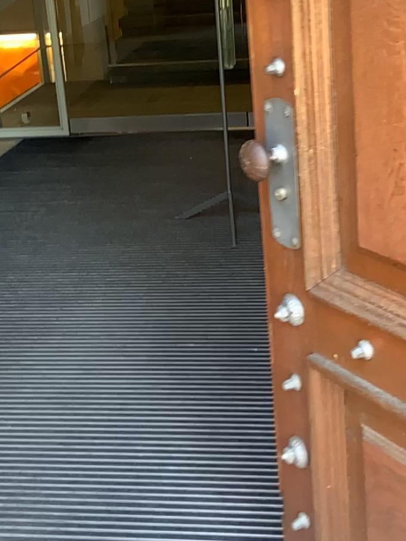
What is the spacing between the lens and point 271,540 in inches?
93.1

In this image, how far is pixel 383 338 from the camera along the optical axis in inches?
61.5

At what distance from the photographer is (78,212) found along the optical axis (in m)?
4.69

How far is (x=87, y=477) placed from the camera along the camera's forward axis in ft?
8.75

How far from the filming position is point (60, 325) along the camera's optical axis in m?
3.58

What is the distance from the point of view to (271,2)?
5.13 feet

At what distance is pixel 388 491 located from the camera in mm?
1689

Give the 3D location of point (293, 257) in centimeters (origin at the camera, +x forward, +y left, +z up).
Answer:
(170, -16, 2)

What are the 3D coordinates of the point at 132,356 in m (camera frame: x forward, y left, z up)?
(3.33, 0.24, -0.29)

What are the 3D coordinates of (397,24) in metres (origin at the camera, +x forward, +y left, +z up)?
(1.33, -0.28, 0.35)

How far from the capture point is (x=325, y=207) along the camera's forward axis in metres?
1.62

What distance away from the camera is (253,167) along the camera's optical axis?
170 cm
